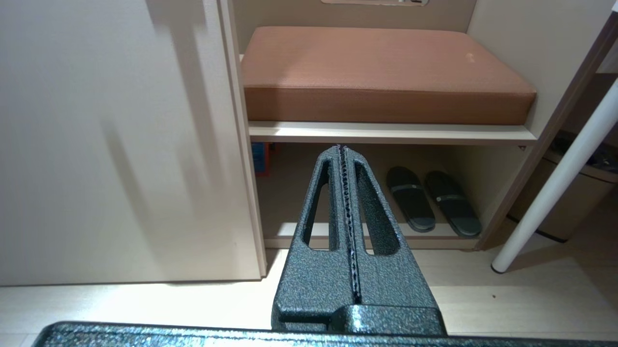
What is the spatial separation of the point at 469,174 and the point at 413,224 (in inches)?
9.79

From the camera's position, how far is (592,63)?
589mm

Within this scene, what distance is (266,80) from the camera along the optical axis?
27.13 inches

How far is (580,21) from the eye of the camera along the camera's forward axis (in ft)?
1.94

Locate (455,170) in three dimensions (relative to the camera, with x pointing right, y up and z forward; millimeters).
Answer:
(498, 14, 1065)

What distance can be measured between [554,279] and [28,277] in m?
1.48

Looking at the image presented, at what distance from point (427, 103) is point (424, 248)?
481 mm

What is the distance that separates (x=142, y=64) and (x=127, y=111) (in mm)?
96

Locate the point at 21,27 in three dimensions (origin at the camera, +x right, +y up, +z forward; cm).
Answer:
(-41.1, 21.0, 44.0)

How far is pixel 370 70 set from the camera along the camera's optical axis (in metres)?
0.73

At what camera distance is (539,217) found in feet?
2.46

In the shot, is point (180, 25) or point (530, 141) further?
point (530, 141)

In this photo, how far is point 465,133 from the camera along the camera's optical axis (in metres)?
0.71

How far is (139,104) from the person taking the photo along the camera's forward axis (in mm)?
524

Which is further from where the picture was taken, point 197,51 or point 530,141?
point 530,141

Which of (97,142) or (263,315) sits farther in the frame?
(263,315)

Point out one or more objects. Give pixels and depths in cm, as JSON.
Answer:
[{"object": "pale shelf", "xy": [386, 133], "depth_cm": 70.2}]

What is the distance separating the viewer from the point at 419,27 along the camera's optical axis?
3.284 ft
